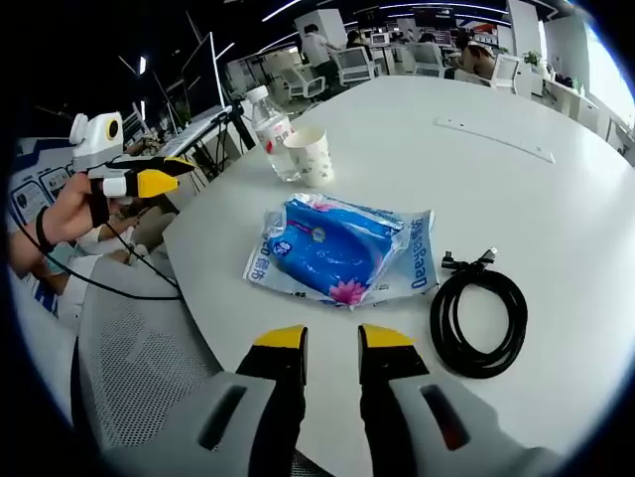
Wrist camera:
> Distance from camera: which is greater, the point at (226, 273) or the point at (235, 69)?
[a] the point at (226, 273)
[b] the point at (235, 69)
b
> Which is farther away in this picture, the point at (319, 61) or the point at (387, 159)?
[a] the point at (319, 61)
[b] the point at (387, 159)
a
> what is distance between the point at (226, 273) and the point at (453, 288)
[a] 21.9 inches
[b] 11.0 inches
b
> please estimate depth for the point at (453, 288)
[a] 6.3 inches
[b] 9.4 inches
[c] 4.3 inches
a
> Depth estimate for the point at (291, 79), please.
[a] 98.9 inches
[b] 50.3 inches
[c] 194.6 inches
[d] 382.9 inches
a
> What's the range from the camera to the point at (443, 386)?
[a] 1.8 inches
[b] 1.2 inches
a
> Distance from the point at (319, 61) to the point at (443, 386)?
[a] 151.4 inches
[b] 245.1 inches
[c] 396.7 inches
a
